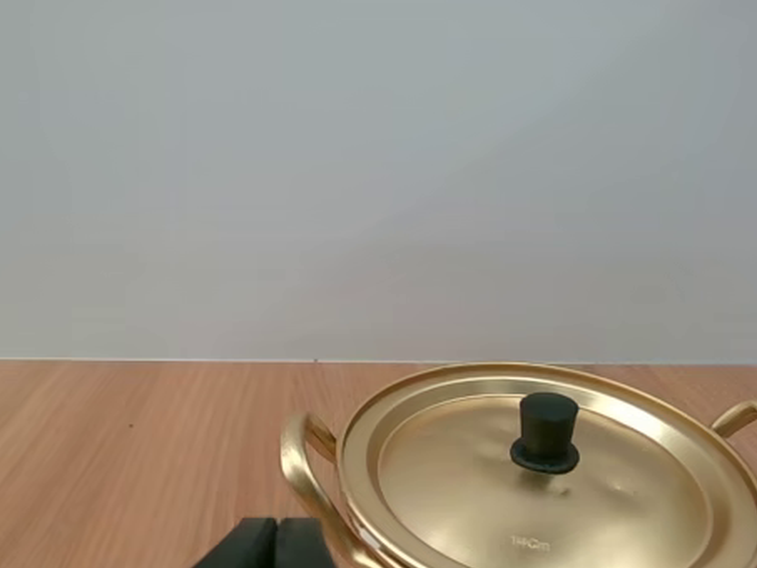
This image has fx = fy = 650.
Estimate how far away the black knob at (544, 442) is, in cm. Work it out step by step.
Real span ≈ 3.1 cm
Endpoints: (544, 393), (544, 471)
Span in pixels = 471 - 393 = 78 px
Depth = focal length × real span / span in pixels = 650 × 3.1 / 78 = 25.8 cm
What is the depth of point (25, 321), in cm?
48.3
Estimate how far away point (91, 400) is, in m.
0.45
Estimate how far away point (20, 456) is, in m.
0.39
